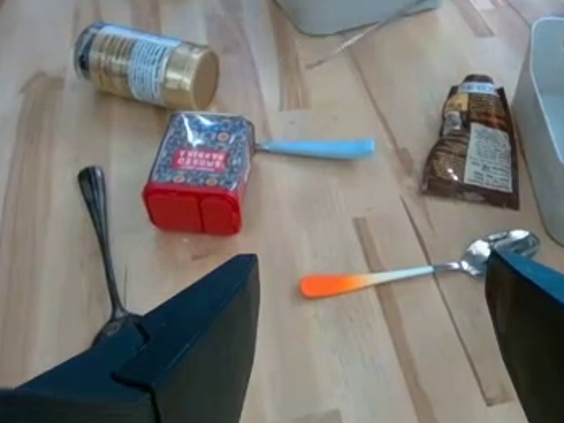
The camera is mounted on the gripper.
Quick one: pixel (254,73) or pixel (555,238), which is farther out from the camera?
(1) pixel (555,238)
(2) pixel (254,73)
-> (2) pixel (254,73)
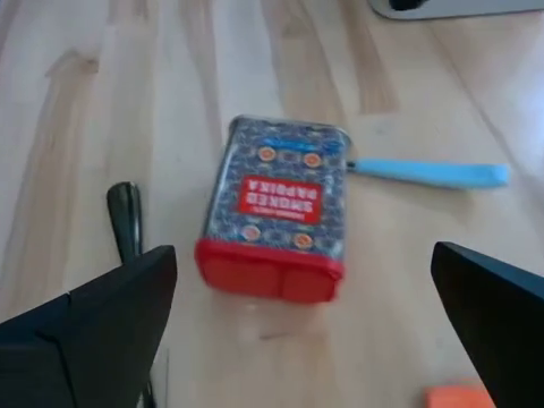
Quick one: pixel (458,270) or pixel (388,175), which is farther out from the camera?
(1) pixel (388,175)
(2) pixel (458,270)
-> (1) pixel (388,175)
